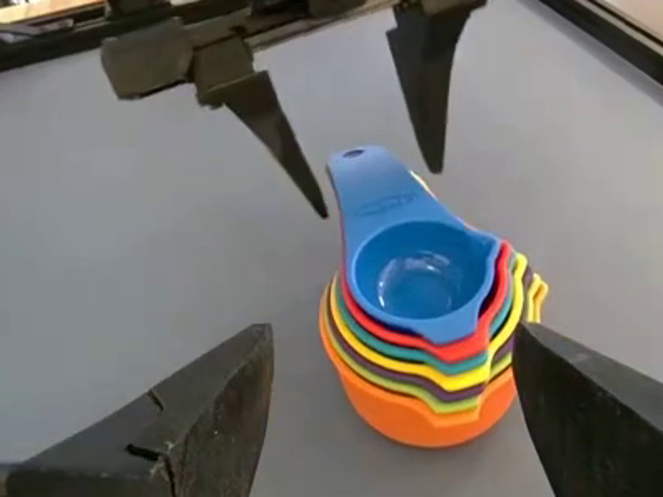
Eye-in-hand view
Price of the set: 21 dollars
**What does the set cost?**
The set costs 21 dollars.

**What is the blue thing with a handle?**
A measuring cup.

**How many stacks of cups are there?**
There is one stack of cups.

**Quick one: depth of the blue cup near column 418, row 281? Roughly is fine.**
194 millimeters

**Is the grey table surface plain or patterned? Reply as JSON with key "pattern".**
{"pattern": "plain"}

